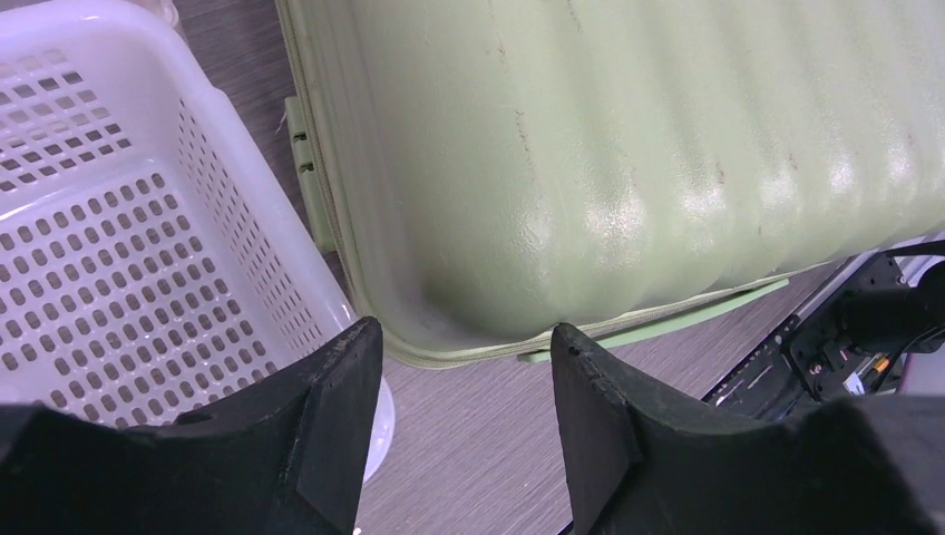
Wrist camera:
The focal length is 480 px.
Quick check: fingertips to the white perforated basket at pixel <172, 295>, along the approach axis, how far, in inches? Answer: 3.9
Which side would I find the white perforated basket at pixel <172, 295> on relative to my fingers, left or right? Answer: left
